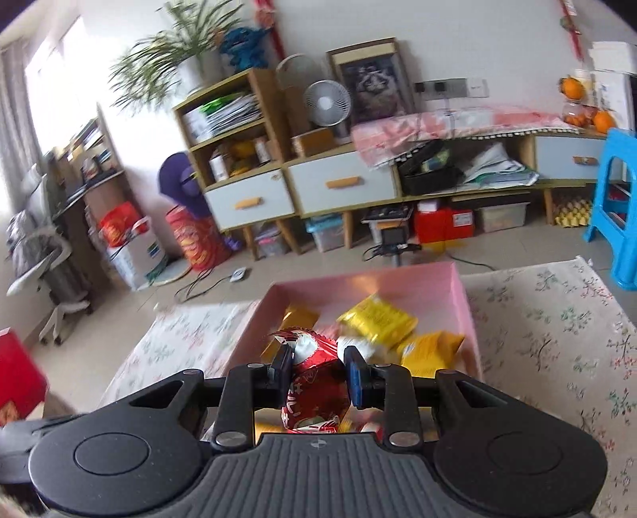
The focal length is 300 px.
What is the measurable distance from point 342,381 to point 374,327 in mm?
205

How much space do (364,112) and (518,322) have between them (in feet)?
3.536

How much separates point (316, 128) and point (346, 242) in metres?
0.479

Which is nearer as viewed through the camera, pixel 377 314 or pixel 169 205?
pixel 377 314

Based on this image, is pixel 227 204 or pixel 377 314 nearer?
pixel 377 314

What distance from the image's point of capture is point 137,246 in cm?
143.7

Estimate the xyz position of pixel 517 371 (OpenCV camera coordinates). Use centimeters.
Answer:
(19.5, 8.9, 23.6)

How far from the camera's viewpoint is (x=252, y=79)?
33.48 inches

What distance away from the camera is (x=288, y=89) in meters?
0.975

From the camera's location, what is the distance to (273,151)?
3.723ft

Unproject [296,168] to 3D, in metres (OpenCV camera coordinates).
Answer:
(-0.086, -0.410, 1.017)

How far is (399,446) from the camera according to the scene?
54mm

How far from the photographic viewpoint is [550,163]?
2.483 ft

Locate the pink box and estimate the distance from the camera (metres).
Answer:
(458, 287), 0.309 metres

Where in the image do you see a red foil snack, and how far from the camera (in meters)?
[315,389], 0.116 meters

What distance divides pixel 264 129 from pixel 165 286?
0.969 meters

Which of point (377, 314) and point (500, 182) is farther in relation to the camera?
point (500, 182)

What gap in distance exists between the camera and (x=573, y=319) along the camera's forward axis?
25.1cm

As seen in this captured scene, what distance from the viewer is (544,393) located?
203 mm
